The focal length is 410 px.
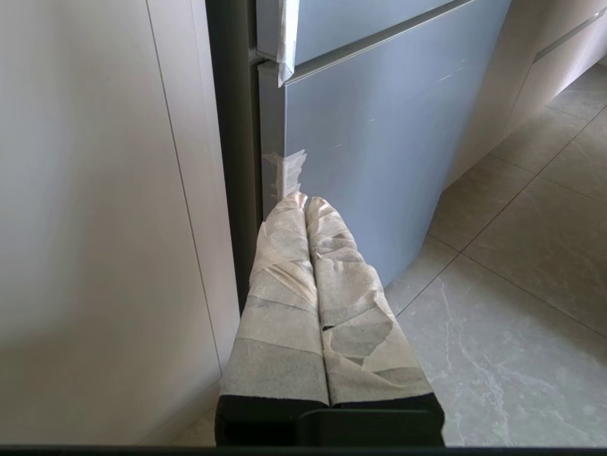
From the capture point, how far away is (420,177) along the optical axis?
0.943m

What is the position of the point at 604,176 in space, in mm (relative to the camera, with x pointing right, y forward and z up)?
(1148, 1700, 198)

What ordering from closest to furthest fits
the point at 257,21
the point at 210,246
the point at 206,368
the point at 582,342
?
the point at 257,21 → the point at 210,246 → the point at 206,368 → the point at 582,342

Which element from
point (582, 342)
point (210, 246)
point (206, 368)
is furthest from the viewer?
point (582, 342)

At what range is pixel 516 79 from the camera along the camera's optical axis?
1.391 meters

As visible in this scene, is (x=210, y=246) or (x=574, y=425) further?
(x=574, y=425)

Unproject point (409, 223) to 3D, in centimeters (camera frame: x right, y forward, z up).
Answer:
(26.1, 106.8, 1.3)

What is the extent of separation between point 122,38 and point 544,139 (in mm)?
1891

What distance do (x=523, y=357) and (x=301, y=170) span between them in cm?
90.7

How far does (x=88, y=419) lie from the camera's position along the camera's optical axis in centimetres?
64.1

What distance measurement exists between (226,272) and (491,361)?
798 millimetres

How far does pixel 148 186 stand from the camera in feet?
1.609

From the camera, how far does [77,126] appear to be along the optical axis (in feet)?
1.259

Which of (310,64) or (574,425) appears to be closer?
(310,64)

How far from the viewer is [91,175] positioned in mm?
421

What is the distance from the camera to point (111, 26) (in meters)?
0.365

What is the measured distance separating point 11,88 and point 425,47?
56.1cm

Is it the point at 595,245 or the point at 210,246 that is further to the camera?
the point at 595,245

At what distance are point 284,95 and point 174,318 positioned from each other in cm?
41.6

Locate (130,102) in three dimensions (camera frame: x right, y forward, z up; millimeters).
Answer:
(-177, 415, 128)

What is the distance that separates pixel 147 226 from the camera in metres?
0.524

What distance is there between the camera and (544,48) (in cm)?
144.3

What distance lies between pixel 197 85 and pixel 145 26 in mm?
84
